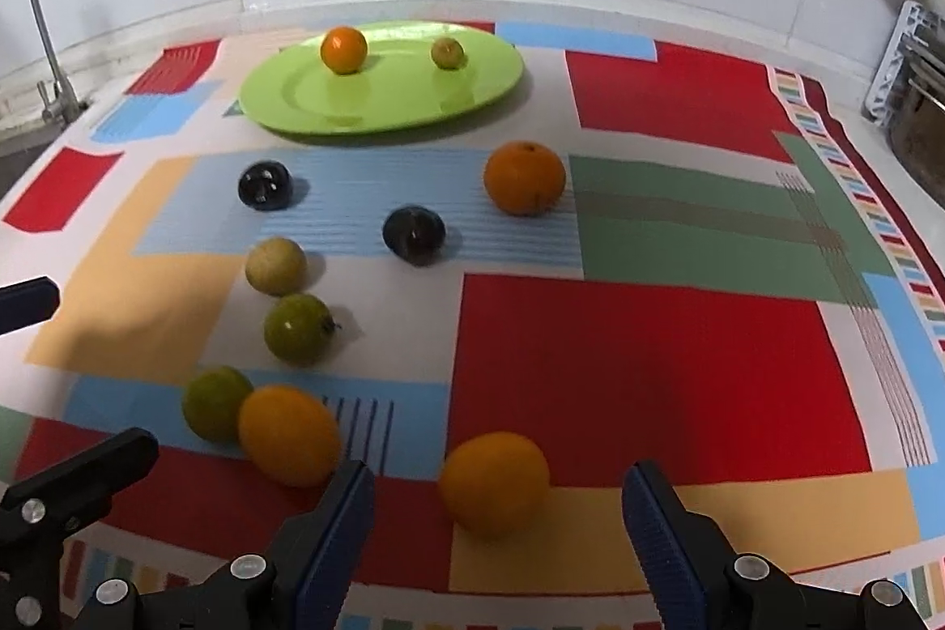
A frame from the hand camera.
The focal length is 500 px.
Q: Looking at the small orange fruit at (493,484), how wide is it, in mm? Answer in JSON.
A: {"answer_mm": 34}
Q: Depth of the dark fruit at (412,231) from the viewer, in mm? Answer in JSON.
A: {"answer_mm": 212}
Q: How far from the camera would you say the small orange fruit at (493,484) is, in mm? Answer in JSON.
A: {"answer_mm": 142}
